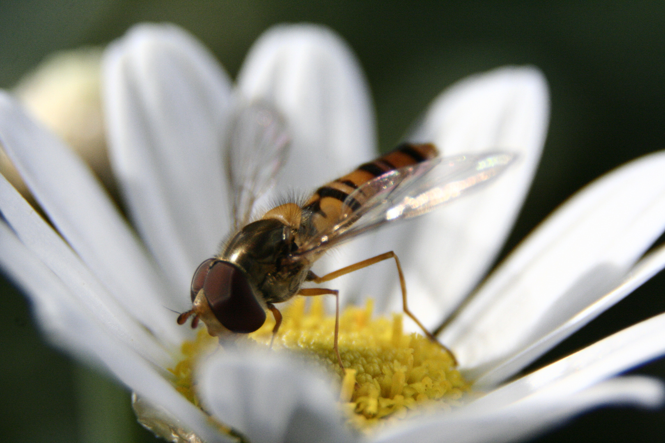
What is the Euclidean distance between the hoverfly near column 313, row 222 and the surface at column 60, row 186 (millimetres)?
Around 8 mm.
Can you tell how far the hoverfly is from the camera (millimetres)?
Around 30 mm.
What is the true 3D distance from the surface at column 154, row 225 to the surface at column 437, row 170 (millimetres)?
Around 11 mm.
